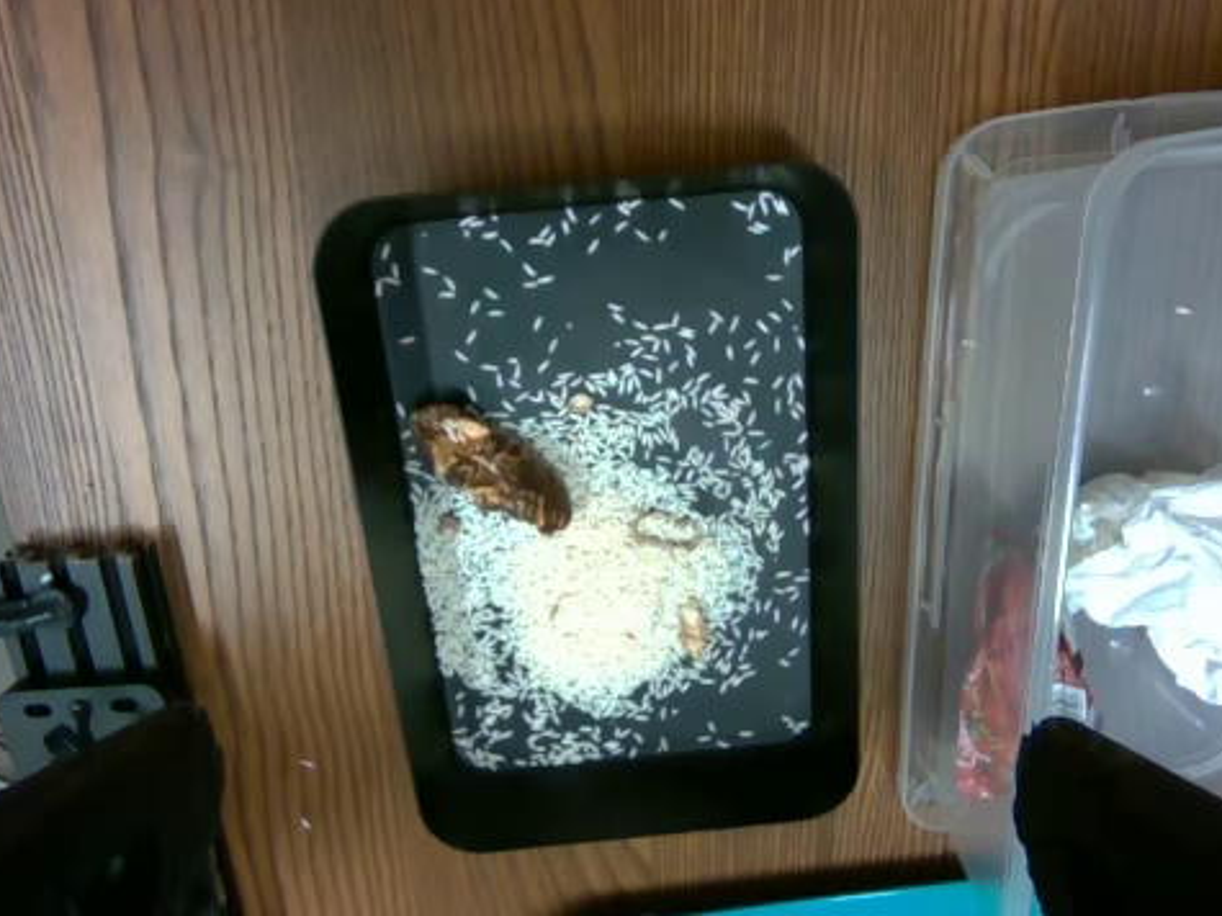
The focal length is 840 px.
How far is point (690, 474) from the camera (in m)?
0.35
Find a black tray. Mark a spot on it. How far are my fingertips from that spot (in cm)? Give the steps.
Where the fingertips would meet: pixel (616, 750), depth ~ 9.5 cm
Black tray: pixel (675, 791), depth ~ 39.2 cm
Forward = object depth - fingertip depth = 39.2 - 9.5 = 29.7 cm
Right of the fingertips ~ 2.4 cm
Down from the fingertips ~ 12.4 cm
Straight-line distance = sqrt(forward**2 + right**2 + down**2) = sqrt(29.7**2 + 2.4**2 + 12.4**2) = 32.3 cm
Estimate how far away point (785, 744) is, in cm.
39.3
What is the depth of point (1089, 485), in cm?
33.4
